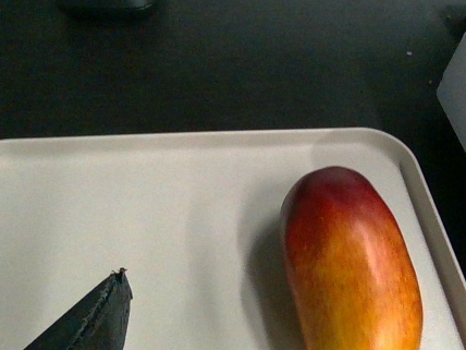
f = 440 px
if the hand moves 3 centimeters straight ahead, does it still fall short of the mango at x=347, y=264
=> yes
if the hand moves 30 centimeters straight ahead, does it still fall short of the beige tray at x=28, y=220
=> no
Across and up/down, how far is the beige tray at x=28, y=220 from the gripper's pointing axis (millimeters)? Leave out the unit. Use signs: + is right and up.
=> (-150, -84)
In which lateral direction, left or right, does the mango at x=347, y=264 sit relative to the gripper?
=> right
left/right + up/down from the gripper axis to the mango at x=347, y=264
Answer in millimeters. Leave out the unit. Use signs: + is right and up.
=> (28, -58)
